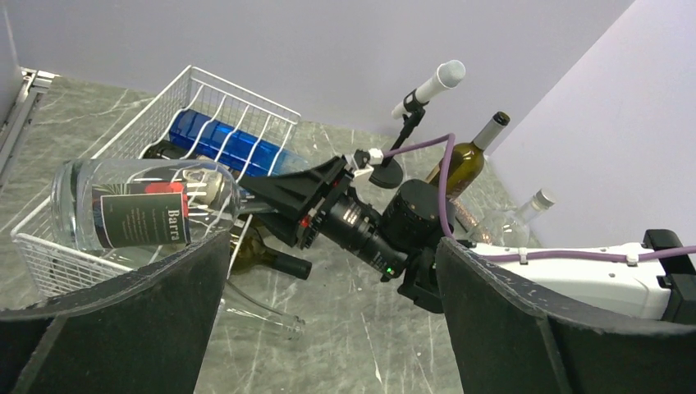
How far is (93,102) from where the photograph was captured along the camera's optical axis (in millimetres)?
646

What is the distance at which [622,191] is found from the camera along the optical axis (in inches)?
32.23

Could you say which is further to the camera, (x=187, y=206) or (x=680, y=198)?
(x=680, y=198)

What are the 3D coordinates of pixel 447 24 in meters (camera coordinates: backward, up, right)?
(-0.763, 0.380, 0.218)

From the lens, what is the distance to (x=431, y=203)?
0.382 m

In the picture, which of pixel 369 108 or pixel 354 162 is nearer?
pixel 354 162

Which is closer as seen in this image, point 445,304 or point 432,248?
point 445,304

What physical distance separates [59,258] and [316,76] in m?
0.598

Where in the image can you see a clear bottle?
[263,316]

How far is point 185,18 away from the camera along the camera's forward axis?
63.3cm

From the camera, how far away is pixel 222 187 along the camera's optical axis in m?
0.329

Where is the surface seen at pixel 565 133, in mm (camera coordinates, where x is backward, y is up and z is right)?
(-948, 178, 591)

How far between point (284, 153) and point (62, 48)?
1.423 ft

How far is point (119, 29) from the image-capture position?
0.622 m

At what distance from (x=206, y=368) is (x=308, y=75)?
600mm

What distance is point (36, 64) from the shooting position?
634 millimetres

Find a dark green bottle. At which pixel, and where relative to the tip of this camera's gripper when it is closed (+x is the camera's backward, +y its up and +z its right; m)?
(264, 257), offset (-0.373, -0.068, -0.115)

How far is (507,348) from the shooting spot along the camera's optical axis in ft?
0.297

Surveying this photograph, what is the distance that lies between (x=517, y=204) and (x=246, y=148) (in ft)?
2.645
